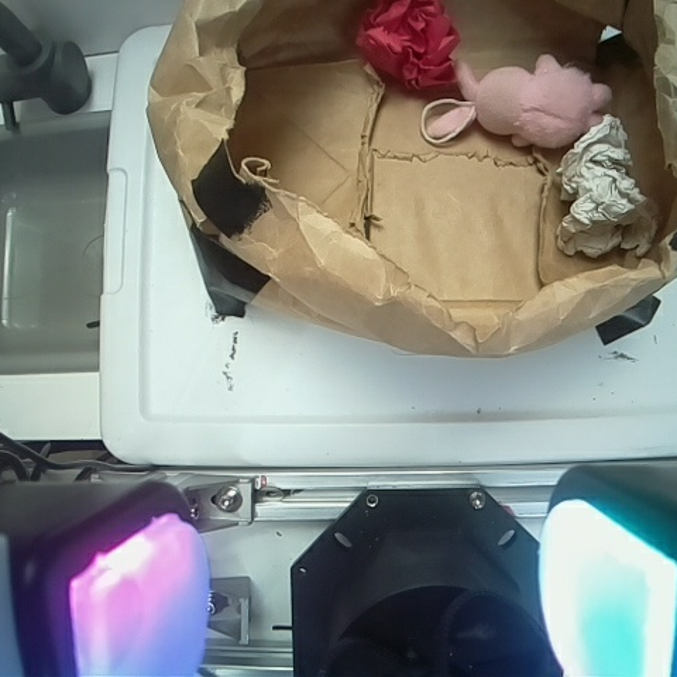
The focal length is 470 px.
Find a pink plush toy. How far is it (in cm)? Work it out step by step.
Location: (547, 106)
Edge pixels: (515, 143), (517, 67)
Size in pixels = √((517 - 515)² + (143 - 67)²) = 76 px
Physical size ≈ 4.2 cm
Depth = focal length · physical size / size in pixels = 470 · 4.2 / 76 = 26.0 cm
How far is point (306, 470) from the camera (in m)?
0.284
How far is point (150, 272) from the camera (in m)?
0.296
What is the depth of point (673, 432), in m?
0.272
